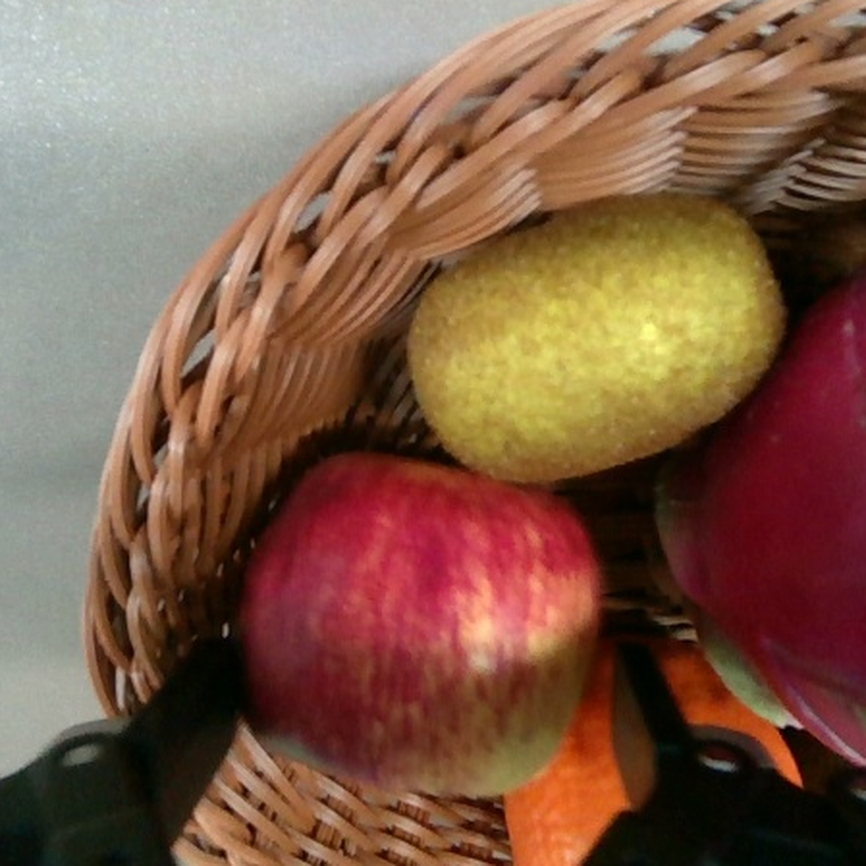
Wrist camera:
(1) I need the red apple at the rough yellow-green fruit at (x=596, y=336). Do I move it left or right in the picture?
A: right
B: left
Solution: A
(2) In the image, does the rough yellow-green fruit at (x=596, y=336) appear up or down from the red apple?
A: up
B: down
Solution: A
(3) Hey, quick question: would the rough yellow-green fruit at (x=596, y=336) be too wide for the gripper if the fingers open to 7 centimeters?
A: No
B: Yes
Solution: A
